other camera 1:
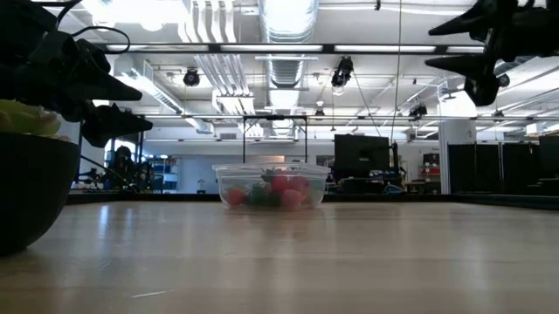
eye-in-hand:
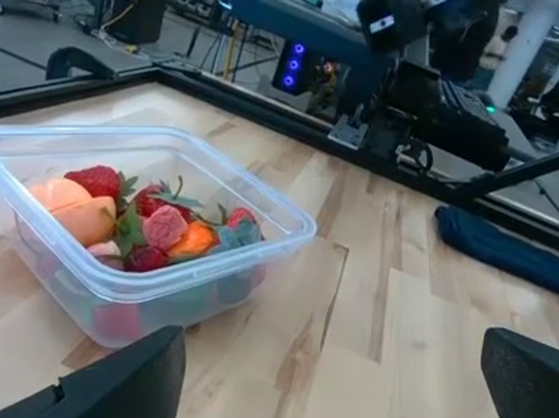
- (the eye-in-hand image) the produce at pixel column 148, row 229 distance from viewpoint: 311 mm
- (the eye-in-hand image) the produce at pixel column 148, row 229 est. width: 29 mm
